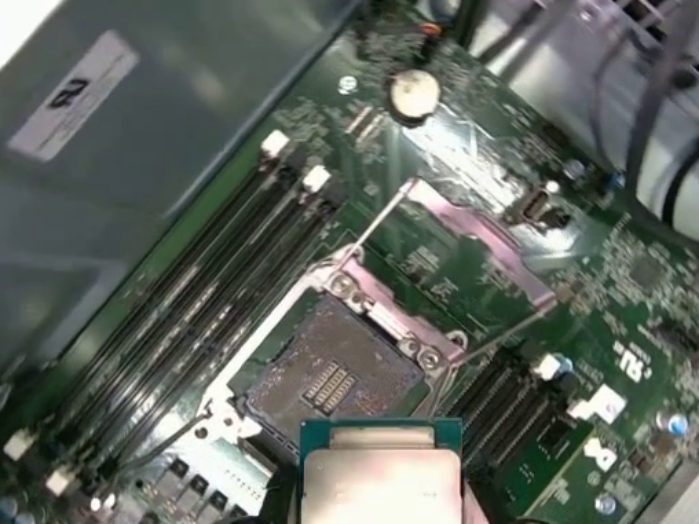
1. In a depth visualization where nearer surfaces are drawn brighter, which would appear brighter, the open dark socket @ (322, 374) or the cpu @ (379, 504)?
the cpu
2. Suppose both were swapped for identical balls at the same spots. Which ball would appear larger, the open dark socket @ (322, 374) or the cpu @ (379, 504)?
the cpu
